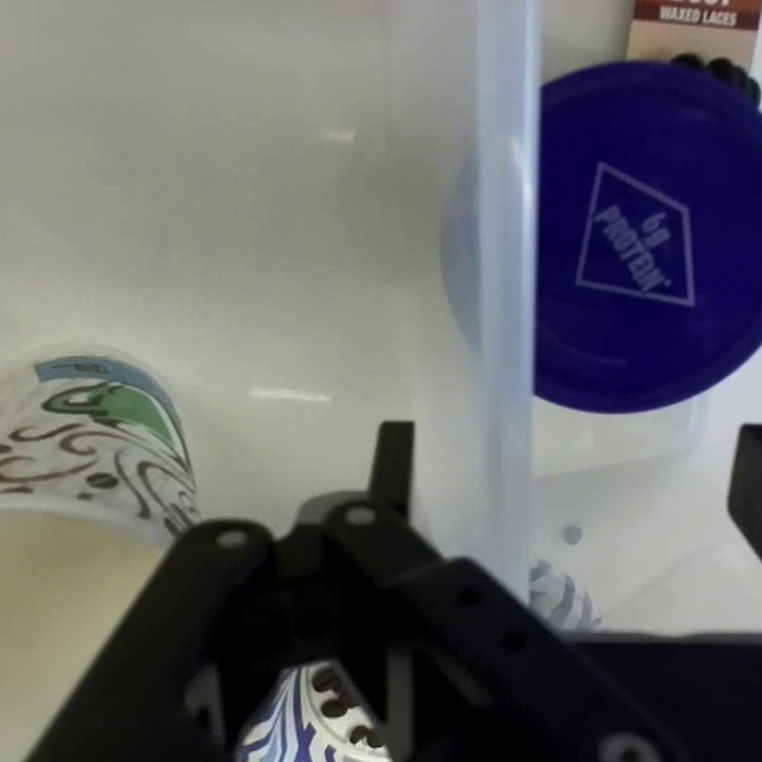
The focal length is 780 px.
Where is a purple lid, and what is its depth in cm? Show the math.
Pixel: (671, 210)
Opposite edges: (668, 404), (676, 66)
Size in pixels = √((676 − 668)² + (404 − 66)²) = 338 px
Real size ≈ 7.5 cm
Distance = focal length × real size ÷ size in pixels = 780 × 7.5 ÷ 338 = 17.3 cm
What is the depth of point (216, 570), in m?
0.105
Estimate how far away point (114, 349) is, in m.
0.243
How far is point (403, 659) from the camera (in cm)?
10.1
